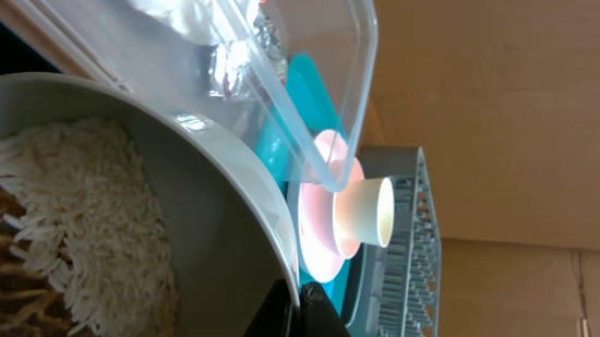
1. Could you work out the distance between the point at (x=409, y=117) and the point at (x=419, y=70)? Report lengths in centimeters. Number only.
12.7
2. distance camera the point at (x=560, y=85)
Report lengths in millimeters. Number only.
581
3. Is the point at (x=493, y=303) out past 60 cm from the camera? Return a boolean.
True
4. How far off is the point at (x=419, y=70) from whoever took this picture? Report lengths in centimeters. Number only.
62.8
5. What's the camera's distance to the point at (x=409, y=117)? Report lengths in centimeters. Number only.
73.4
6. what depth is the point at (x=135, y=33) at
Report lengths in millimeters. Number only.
213
